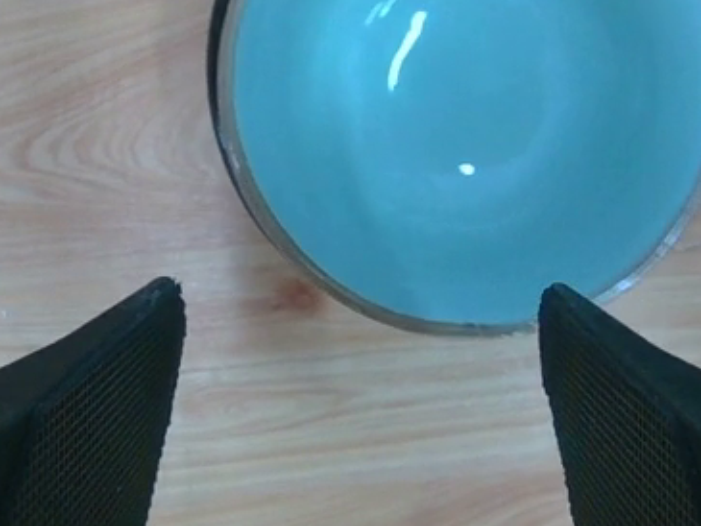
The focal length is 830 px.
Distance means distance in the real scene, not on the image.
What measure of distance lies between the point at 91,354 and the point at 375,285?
0.102 meters

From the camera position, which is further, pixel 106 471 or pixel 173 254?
pixel 173 254

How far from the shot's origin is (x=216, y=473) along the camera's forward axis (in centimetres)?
27.9

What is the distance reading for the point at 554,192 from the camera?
21.9 centimetres

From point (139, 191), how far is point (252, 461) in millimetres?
96

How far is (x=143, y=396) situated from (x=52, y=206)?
0.157m

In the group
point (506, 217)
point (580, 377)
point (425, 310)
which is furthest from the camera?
point (506, 217)

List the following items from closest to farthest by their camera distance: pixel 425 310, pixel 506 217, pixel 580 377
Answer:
pixel 580 377
pixel 425 310
pixel 506 217

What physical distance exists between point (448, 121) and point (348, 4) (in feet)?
0.146

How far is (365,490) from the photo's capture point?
0.281 meters

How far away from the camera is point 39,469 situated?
0.087m

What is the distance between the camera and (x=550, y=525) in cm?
28.6

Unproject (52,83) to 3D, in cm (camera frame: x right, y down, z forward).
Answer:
(-9.4, -5.7, 25.8)

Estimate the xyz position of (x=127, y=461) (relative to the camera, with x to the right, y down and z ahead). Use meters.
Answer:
(-0.031, 0.028, 0.119)

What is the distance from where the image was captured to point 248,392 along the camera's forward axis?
0.275 metres

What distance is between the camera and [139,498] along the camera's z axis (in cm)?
12.6

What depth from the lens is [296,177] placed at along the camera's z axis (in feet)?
0.666

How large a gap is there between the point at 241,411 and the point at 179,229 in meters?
0.063

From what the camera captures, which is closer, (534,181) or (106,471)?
(106,471)

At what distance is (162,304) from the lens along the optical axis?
0.449 feet

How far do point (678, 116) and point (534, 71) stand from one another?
0.135 feet

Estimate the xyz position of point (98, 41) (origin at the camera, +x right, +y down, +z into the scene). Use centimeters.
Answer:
(-7.9, -7.0, 25.6)

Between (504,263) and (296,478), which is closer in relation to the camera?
(504,263)
